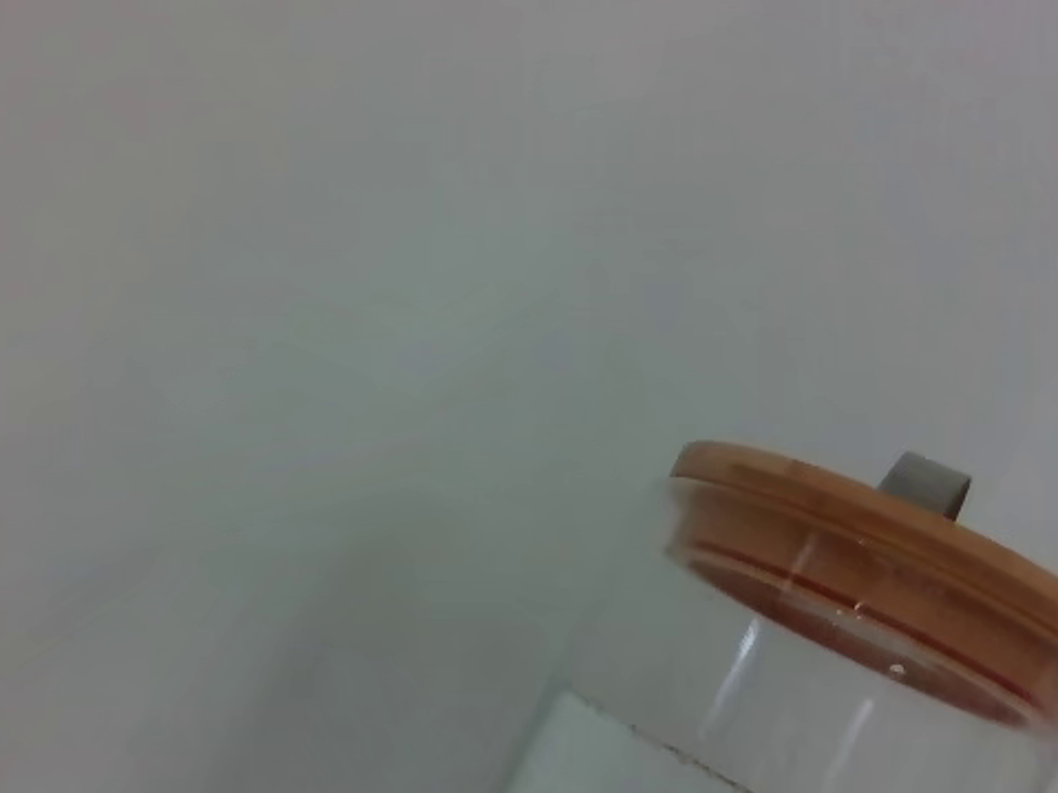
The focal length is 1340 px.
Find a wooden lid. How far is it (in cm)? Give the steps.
Pixel: (864, 573)
Edges: (859, 662), (931, 513)
Size in pixels = sqrt((931 - 859)^2 + (662 - 513)^2) = 165 px
True size: about 4.4 cm
Distance from the camera = focal length * true size / size in pixels = 1340 * 4.4 / 165 = 35.7 cm
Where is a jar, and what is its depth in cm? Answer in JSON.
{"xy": [820, 694], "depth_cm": 36.6}
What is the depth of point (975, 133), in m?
0.554
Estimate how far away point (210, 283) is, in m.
0.493
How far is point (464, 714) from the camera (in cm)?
52.9
